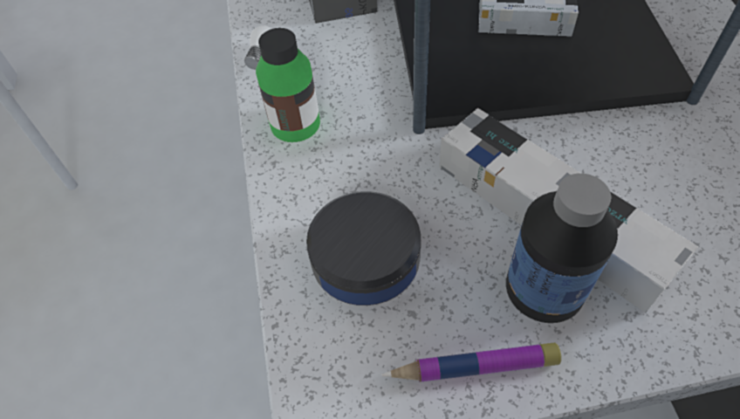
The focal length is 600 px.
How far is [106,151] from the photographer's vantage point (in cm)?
168.2

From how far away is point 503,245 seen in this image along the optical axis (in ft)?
1.532

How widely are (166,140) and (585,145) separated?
4.630 ft

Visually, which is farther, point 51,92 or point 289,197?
point 51,92

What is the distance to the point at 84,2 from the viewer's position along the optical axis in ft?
6.845

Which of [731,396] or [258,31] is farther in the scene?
[731,396]

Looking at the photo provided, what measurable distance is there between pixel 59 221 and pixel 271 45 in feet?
4.316

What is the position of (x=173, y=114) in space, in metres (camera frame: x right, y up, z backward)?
(-0.579, 0.278, -1.752)

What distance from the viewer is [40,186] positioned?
1.621 metres

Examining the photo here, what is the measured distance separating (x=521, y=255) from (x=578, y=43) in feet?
0.930

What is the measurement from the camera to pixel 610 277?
43.3cm

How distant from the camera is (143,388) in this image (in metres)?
1.286

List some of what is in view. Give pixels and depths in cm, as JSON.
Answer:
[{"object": "box", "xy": [536, 173], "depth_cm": 45.8}, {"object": "bottle", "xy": [287, 86], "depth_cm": 48.4}, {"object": "marker", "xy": [479, 363], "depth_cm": 39.9}]

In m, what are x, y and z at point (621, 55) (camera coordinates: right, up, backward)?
(0.238, 0.146, -0.563)

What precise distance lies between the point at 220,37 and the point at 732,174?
1.729 metres

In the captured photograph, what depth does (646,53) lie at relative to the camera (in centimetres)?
56.3

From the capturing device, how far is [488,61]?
56.7cm

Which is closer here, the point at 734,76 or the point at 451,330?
the point at 451,330
